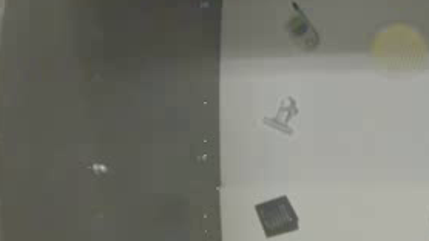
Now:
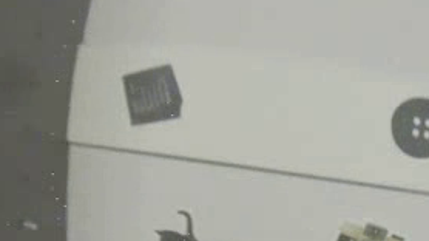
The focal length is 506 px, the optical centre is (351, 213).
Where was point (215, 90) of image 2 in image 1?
[321, 209]
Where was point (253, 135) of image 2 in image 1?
[348, 233]
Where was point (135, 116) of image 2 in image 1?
[267, 231]
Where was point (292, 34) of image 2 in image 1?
[361, 164]
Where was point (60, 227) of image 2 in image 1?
out of view
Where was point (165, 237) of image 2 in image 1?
out of view
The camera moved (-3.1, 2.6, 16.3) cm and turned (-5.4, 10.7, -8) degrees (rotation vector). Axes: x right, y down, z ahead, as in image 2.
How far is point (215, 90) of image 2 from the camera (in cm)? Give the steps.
Match in image 1: (321, 209)
Lens distortion: too large to triangulate
Estimated depth ≈ 29.6 cm
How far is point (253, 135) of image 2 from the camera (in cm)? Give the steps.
Match in image 1: (348, 233)
Lens distortion: too large to triangulate
Estimated depth ≈ 30.4 cm
